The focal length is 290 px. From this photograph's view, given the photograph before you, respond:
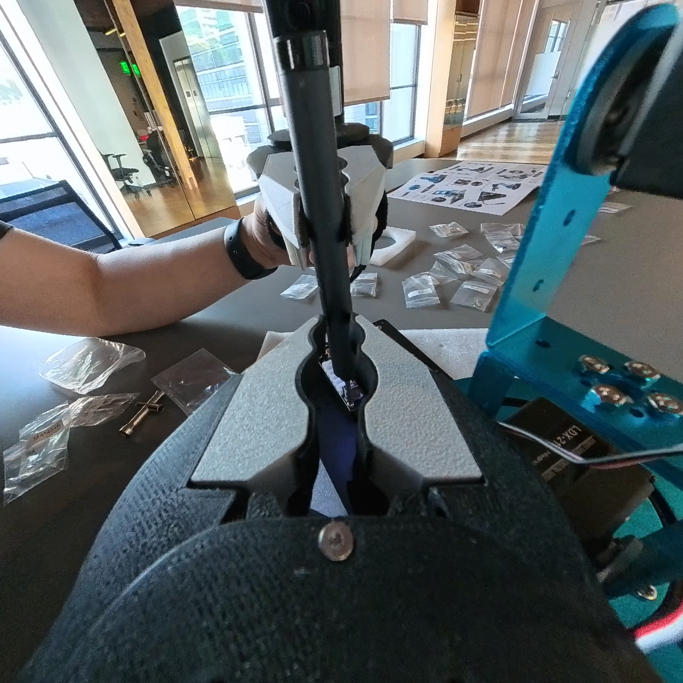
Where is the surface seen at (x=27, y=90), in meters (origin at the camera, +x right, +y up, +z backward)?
(-2.334, 1.861, -2.128)

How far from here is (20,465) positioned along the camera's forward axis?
0.233 metres

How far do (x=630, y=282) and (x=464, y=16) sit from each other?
7043 millimetres

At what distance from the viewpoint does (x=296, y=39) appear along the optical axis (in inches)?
3.29

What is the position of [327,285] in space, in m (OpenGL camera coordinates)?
(-0.007, 0.027, -0.140)

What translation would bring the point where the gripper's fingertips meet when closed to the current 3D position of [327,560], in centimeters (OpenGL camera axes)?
(-0.1, -5.0, 10.5)

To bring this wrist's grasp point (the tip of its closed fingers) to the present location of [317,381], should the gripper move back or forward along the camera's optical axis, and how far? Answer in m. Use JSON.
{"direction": "forward", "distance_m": 0.110}

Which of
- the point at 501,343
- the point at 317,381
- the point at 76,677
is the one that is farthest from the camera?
the point at 317,381

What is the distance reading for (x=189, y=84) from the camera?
2535mm

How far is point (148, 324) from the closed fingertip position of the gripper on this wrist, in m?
0.304

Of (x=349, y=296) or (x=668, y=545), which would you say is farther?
(x=349, y=296)

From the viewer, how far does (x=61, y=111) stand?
2.069 meters

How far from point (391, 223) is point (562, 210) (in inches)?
21.79

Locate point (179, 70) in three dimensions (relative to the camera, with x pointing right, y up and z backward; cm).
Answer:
(-139.4, 233.6, -247.1)

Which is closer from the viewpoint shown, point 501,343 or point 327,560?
point 327,560

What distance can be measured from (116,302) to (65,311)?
5.1 cm

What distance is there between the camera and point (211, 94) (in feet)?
9.993

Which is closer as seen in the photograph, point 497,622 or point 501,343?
point 497,622

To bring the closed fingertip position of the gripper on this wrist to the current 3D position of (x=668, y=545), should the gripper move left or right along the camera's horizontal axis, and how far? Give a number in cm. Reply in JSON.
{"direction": "right", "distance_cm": 8.3}

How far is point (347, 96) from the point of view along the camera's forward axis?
13.400 ft

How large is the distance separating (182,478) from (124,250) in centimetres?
37.5

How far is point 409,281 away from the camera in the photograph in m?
0.401

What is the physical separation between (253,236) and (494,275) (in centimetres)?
31.2

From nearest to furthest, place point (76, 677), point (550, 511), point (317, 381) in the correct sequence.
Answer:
point (76, 677) < point (550, 511) < point (317, 381)

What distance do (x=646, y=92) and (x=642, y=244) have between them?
1.823 ft

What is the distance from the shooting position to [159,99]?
254.8 cm

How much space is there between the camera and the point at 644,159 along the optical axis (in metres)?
0.044
